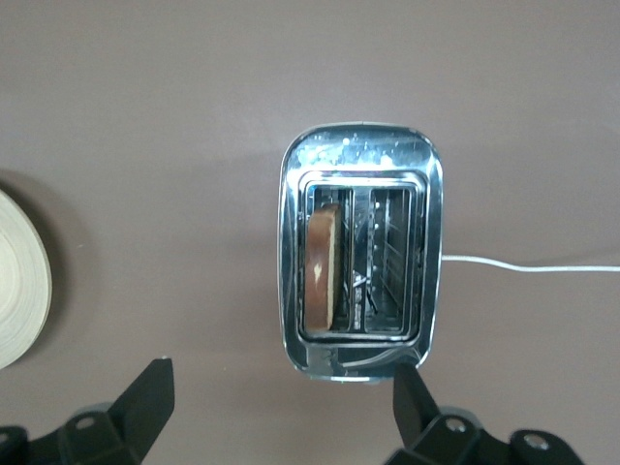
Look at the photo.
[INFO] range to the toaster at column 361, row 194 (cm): 34.3
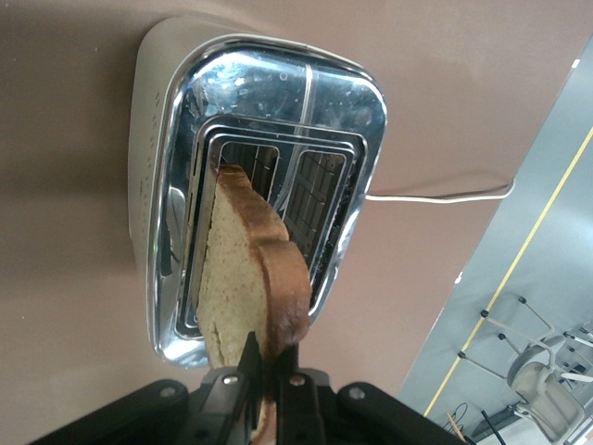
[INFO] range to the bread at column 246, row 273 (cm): 15.5
